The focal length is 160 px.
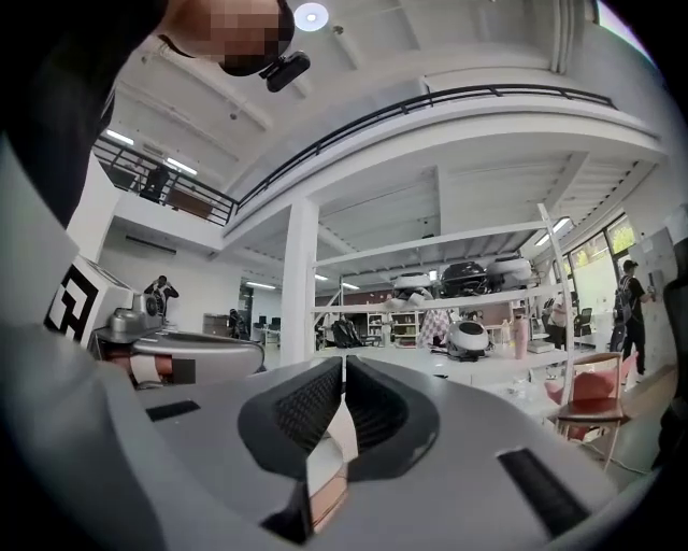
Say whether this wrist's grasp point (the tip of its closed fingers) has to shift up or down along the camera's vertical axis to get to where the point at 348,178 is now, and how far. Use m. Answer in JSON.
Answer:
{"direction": "up", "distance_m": 0.978}

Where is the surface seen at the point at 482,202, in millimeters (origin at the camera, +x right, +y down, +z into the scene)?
(2010, -1085, 1848)

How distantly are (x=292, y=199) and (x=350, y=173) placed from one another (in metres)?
0.767

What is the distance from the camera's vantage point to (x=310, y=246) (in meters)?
1.606

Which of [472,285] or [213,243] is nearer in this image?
[472,285]

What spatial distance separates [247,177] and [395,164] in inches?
174.55

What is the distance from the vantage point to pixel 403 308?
0.997 m

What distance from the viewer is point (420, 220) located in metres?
2.421

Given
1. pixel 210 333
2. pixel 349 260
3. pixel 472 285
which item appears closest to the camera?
pixel 472 285

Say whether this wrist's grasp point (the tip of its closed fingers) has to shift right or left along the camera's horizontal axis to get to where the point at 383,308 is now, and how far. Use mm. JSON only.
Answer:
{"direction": "right", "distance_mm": 261}

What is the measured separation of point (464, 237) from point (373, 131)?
123.6cm

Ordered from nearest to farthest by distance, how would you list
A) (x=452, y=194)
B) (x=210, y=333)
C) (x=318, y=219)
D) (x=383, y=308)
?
1. (x=383, y=308)
2. (x=452, y=194)
3. (x=318, y=219)
4. (x=210, y=333)

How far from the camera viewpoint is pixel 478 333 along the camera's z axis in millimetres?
873

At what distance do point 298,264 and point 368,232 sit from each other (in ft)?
6.010

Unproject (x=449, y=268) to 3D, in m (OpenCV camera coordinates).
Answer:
(0.723, -0.057, 1.011)

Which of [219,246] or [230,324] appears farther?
[230,324]

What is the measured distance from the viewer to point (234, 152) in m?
3.561

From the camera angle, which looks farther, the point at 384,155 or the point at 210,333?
the point at 210,333

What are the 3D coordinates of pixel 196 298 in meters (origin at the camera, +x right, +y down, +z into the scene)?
(-3.545, 0.522, 3.048)

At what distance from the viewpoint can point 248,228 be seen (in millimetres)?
2223

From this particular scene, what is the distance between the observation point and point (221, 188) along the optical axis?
423.6cm

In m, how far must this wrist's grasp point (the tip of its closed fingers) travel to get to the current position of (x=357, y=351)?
1.517

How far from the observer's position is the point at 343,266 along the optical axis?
1.540 m

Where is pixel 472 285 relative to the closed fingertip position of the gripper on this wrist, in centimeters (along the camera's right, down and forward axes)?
(75.4, 0.0, 70.7)

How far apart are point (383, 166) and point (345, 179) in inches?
14.47

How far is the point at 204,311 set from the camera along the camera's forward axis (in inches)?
125.76

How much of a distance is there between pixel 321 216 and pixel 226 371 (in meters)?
2.519
